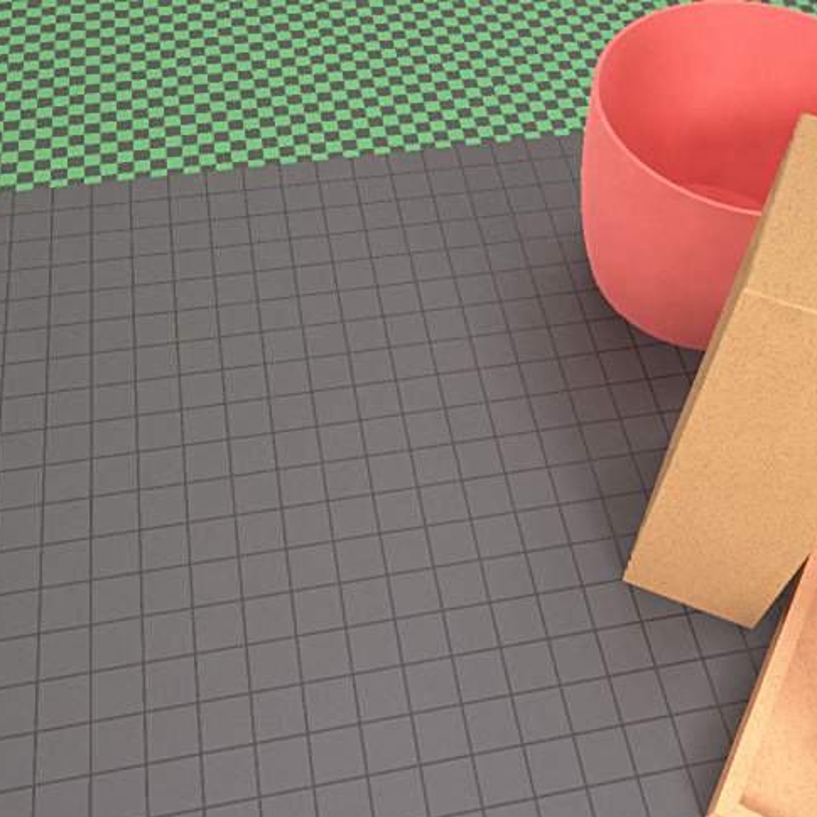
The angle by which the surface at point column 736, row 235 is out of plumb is 0 degrees.
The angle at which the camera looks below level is 55 degrees.
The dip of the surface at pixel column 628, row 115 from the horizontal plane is 84 degrees.
